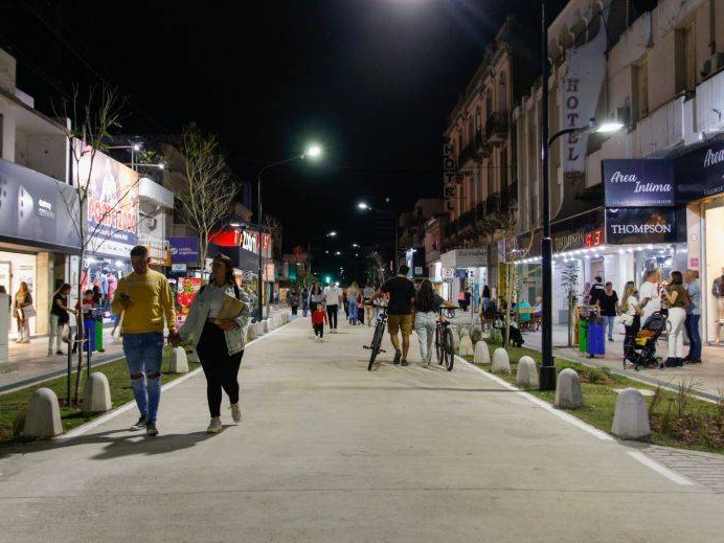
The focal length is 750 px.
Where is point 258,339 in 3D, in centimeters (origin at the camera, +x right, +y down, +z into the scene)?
(-319, 210, 2300)

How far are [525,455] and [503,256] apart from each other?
29.1 meters

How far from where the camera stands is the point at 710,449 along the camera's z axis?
7.46 m

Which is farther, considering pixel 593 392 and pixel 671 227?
pixel 671 227

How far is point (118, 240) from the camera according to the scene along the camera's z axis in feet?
89.5

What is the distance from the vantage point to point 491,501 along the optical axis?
533 cm

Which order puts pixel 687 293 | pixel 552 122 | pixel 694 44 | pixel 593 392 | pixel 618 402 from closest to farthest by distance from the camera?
1. pixel 618 402
2. pixel 593 392
3. pixel 687 293
4. pixel 694 44
5. pixel 552 122

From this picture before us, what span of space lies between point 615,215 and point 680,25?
499cm

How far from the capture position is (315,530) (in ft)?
15.1

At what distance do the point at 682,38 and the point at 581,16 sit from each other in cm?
960

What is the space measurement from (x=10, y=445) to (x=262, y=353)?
415 inches

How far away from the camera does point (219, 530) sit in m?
4.61

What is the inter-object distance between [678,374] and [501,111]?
27245mm

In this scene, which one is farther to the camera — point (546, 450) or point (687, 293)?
point (687, 293)

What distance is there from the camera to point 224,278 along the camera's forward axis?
26.4 feet

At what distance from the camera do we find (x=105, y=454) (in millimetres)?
6866

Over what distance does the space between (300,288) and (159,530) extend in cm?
7219

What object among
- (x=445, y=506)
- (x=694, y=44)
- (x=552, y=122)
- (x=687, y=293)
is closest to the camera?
(x=445, y=506)

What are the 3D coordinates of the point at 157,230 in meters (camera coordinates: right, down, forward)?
(-9.47, -1.89, 34.33)

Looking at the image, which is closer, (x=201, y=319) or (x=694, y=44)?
(x=201, y=319)

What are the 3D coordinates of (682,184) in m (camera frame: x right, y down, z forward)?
(8.05, -2.18, 18.92)

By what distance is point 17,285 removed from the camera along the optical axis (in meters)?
22.2

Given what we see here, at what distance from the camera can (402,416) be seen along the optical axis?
883 centimetres
